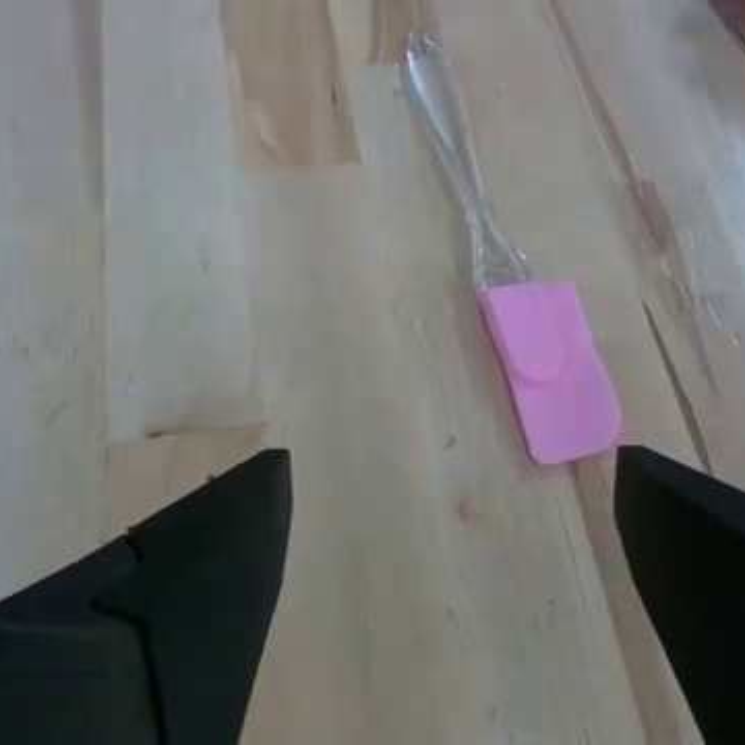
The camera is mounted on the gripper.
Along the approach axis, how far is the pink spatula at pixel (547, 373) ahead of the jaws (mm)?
102 mm
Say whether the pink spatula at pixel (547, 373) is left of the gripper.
nope
